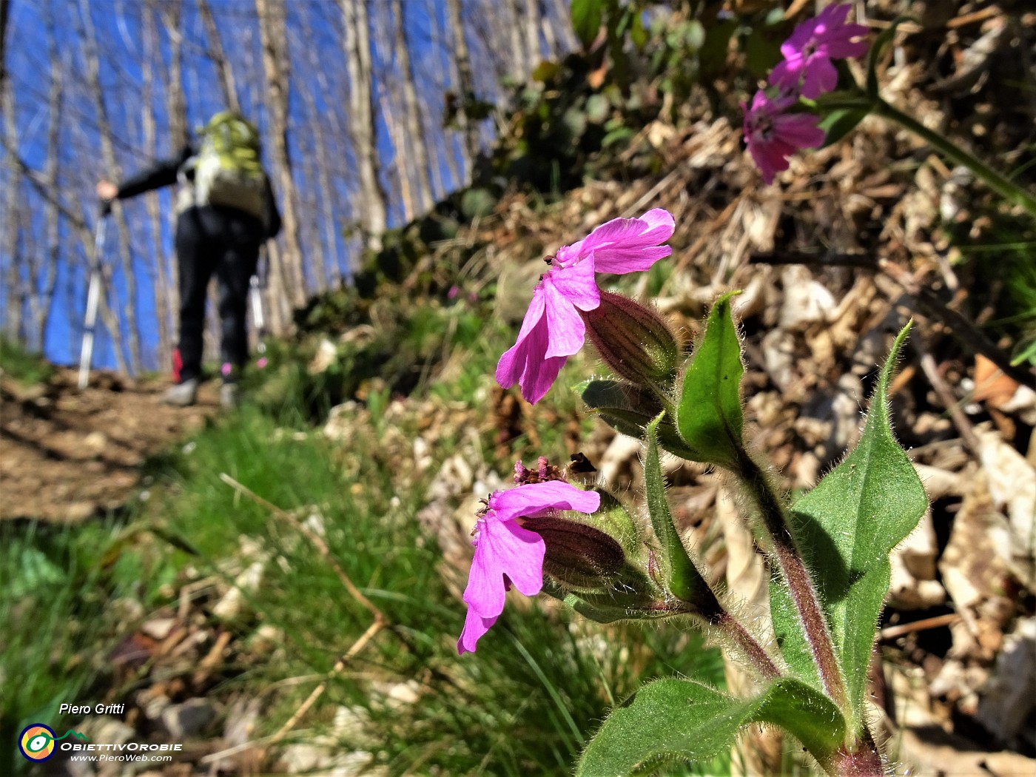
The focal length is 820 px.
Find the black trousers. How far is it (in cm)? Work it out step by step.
Location: (232, 274)
Endpoints: (199, 375), (220, 207)
Span in the image = √((220 - 199)² + (375 - 207)²) = 169 px
True span ≈ 94.1 cm
Depth = focal length × true span / span in the image = 820 × 94.1 / 169 = 456.6 cm
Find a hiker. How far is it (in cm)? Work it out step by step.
Location: (214, 241)
Endpoints: (217, 113), (220, 403)
Span in the image = √((220 - 217)² + (403 - 113)²) = 290 px
True span ≈ 161.8 cm
Depth = focal length × true span / span in the image = 820 × 161.8 / 290 = 457.5 cm
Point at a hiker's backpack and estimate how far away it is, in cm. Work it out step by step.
Location: (230, 166)
Endpoints: (220, 113), (238, 209)
Span in the image = √((238 - 220)² + (209 - 113)²) = 98 px
True span ≈ 54.6 cm
Depth = focal length × true span / span in the image = 820 × 54.6 / 98 = 456.9 cm
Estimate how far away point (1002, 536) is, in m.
1.426
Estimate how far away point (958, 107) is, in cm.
206.7
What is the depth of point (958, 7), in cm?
203.8
